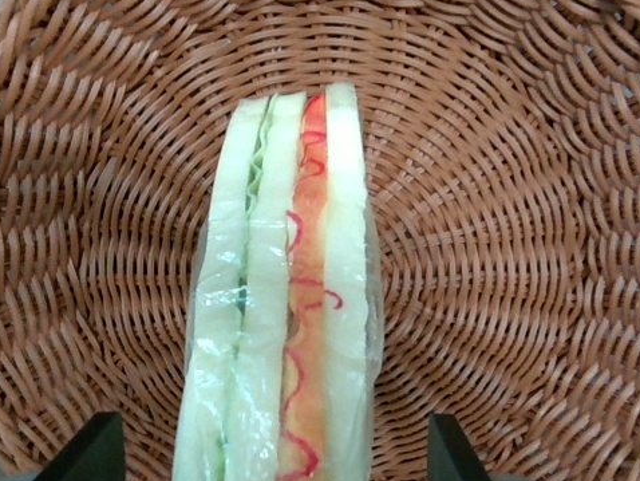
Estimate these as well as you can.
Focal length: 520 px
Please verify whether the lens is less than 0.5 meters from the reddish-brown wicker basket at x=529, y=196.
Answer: yes
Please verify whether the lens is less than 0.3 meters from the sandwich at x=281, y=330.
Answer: yes
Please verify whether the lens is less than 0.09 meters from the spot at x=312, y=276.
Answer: no
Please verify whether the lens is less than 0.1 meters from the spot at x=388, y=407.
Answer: no
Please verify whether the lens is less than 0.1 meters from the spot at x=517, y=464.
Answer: no
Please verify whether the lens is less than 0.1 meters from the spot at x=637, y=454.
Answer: no
